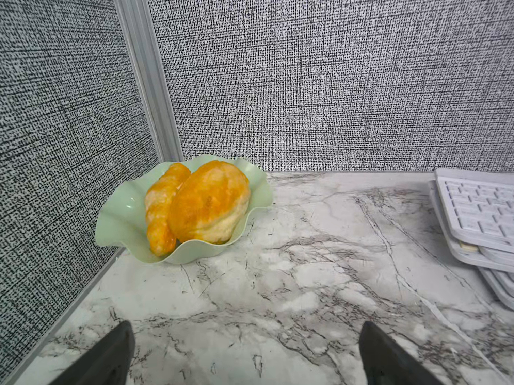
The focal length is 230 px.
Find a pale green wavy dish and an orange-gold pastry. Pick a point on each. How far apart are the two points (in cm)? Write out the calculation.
Pale green wavy dish: pixel (122, 214), depth: about 30.6 cm
Orange-gold pastry: pixel (212, 197), depth: about 24.1 cm
Gap in the image plane: about 13.1 cm
Depth gap = 30.6 - 24.1 = 6.5 cm
Total distance = sqrt(gap in the image plane^2 + depth gap^2) = sqrt(13.1^2 + 6.5^2) = 14.6 cm
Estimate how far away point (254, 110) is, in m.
0.49
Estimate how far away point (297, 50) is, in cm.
41.9
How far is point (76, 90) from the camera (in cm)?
32.8
